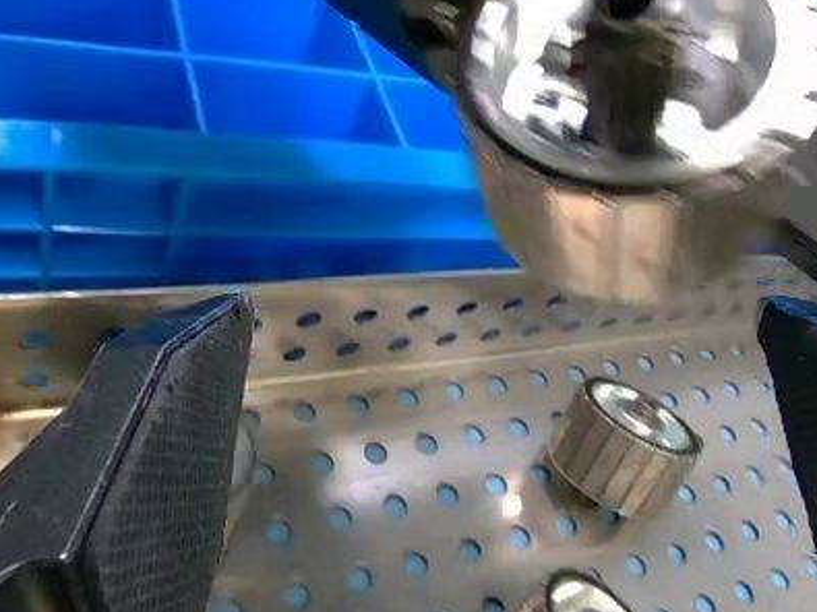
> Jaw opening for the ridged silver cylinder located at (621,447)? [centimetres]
3.2
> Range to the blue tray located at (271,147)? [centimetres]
17.9
